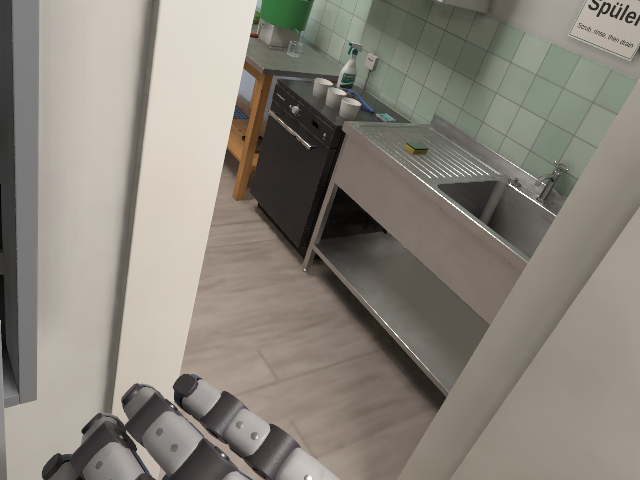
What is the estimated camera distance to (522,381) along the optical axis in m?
1.289

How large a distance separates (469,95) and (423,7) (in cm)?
58.3

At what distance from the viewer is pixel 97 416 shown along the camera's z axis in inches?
6.26

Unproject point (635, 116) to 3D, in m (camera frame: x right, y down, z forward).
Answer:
(0.633, -0.248, 1.070)

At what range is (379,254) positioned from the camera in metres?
2.997

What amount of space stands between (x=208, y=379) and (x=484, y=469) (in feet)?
3.880

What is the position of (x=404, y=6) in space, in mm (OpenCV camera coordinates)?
(471, -1301, 2973)

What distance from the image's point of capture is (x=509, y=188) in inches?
96.94

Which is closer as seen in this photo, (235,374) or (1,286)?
(1,286)

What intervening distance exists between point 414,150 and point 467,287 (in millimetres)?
702

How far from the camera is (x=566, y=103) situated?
90.72 inches

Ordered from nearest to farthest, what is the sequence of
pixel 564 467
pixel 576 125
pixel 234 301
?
pixel 564 467 < pixel 576 125 < pixel 234 301

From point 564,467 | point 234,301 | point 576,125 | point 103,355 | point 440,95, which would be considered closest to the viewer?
point 103,355

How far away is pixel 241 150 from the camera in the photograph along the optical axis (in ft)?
11.701

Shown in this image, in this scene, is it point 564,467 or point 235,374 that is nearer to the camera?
point 564,467

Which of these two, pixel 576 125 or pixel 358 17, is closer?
pixel 576 125

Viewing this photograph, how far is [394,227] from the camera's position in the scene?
236.1cm

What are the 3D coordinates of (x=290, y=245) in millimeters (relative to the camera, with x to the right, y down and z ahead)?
(-176, 33, 3187)

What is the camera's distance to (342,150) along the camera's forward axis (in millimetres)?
2614

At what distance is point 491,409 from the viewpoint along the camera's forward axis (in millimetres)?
1428

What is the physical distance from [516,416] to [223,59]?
1.219m

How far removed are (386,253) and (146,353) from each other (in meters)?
2.560

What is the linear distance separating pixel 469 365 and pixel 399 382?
3.495 ft
